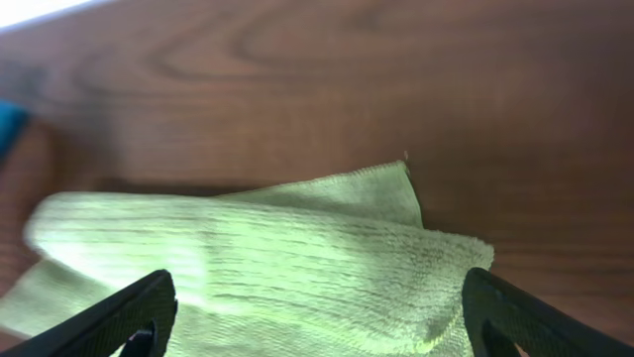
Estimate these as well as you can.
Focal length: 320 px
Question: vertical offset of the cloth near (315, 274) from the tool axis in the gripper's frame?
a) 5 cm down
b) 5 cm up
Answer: a

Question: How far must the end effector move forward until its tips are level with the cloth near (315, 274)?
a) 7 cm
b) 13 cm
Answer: a

